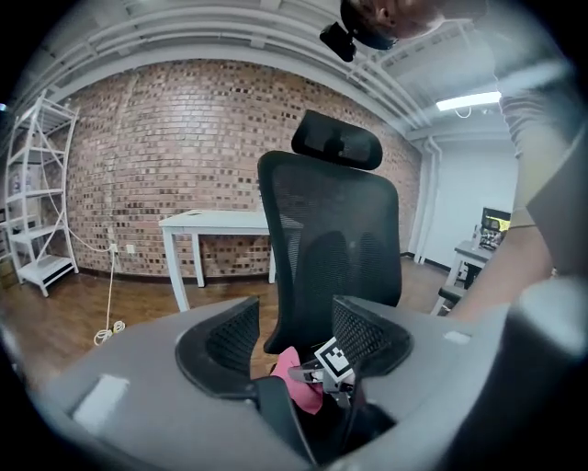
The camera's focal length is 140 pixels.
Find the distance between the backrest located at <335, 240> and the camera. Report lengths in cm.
Approx. 34.6cm.
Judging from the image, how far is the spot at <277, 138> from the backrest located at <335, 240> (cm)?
Approx. 121.9cm.
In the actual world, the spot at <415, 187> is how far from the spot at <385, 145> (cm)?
Approx. 125.6cm.
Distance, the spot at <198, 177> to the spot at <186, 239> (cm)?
Approx. 56.0cm.
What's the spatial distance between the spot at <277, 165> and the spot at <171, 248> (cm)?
Approx. 70.2cm.
